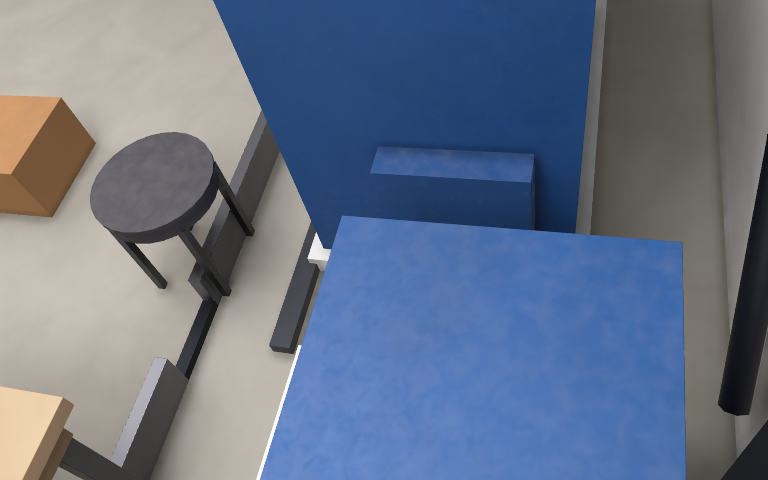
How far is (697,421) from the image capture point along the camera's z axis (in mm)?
2044

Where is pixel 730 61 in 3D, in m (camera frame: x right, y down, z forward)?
(1.286, -0.662, 2.535)

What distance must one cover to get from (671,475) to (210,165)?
1727 millimetres

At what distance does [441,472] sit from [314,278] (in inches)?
57.47

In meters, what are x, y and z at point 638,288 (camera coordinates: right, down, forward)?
(0.478, 0.091, 1.283)

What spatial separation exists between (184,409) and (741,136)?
2.093m

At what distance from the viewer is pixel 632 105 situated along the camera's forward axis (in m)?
2.791

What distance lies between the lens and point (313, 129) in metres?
1.993

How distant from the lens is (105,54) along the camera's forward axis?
3641 mm

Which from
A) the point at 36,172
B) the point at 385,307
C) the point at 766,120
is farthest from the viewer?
the point at 36,172

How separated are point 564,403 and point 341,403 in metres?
0.398

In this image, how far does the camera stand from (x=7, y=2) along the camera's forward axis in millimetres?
4124

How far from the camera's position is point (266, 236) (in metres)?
2.740

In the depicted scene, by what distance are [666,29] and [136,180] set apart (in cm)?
231.0

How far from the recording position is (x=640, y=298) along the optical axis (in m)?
1.271

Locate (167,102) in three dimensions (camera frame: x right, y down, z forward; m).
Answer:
(-1.054, -0.669, 3.324)

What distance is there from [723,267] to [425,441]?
5.176ft

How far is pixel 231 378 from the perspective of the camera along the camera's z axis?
7.886 ft

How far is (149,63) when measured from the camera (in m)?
3.528

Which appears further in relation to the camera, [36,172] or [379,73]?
[36,172]

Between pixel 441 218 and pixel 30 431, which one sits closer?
pixel 30 431

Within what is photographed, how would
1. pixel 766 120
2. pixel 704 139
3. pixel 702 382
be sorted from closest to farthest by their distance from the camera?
1. pixel 766 120
2. pixel 702 382
3. pixel 704 139

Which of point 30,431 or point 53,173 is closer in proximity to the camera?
point 30,431
